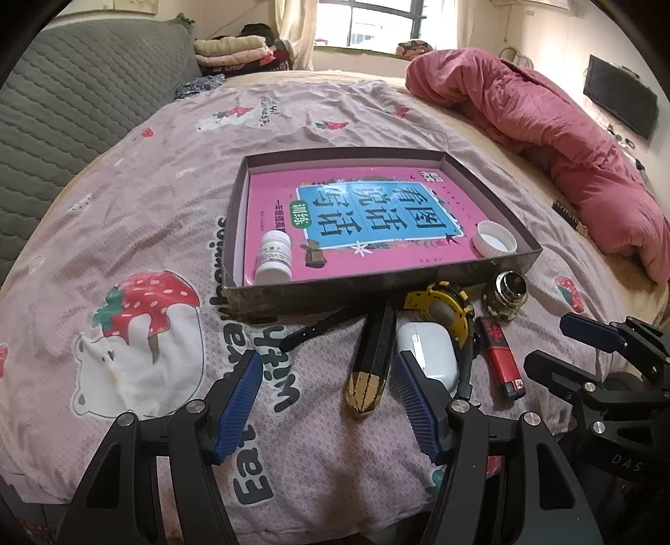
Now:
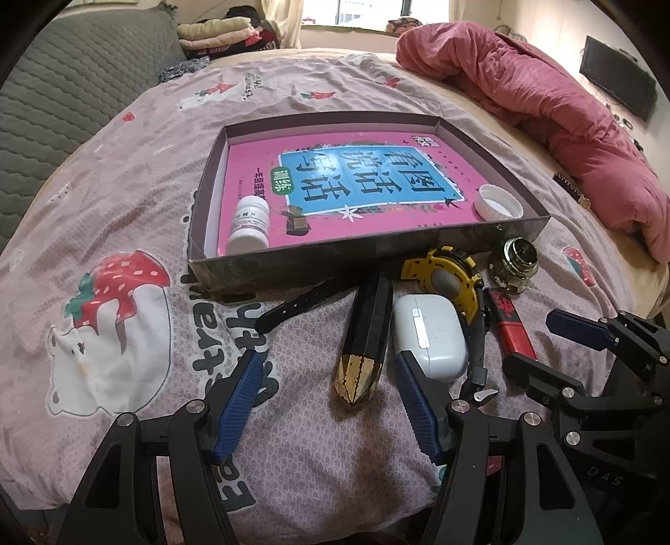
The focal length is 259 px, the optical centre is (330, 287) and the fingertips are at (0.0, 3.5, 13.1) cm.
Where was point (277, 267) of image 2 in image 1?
[297, 296]
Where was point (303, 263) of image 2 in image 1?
[320, 294]
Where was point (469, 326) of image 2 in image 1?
[461, 350]
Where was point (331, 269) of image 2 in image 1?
[344, 299]
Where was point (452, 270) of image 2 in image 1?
[447, 302]
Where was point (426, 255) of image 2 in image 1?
[426, 288]
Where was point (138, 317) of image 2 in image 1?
[172, 332]
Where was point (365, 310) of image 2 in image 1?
[373, 334]
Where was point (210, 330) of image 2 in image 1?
[239, 347]
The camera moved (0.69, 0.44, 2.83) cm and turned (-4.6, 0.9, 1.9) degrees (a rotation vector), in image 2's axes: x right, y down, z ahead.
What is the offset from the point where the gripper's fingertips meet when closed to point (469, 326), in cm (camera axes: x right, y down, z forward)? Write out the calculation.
In image 1: (461, 350)
Lens distortion: significant, but it mostly cancels in the depth
Without the rotation = (461, 350) rotated by (4.6, -0.9, -1.9) degrees = (456, 324)
Disparity in x = 456 - 469 = -13 px
Pixels from centre = 456 - 330 = 126 px
Depth = (focal length * move right - pixels from centre * move ahead) / disparity = (259 * 0.69 - 126 * 2.83) / (-13) = (178.71 - 356.58) / (-13) = -177.87 / (-13) = 13.7 cm
Right of the camera ~ 8.3 cm
Down from the camera ~ 2.3 cm
From the fingertips = (right, down, depth) - fingertips = (8.3, 2.3, 13.7) - (0.0, 3.5, 13.1) = (8.3, -1.2, 0.6) cm
Is that point where the fingertips would close? no
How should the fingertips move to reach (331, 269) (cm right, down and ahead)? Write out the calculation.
In image 1: (344, 299)
Lens distortion: small
Without the rotation = (344, 299) rotated by (4.6, -0.9, -1.9) degrees = (340, 278)
Disparity in x = 340 - 331 = 9 px, too small to triangulate
Estimated depth ~ 15.8 cm
Right of the camera = (x - centre x) * depth / focal length = (331 - 330) * 15.8 / 259 = 0.1 cm
Down from the camera = (y - centre y) * depth / focal length = (269 - 287) * 15.8 / 259 = -1.1 cm
From the fingertips = (right, down, depth) - fingertips = (0.1, -1.1, 15.8) - (0.0, 3.5, 13.1) = (0.1, -4.6, 2.7) cm
Is that point where the fingertips would close? no
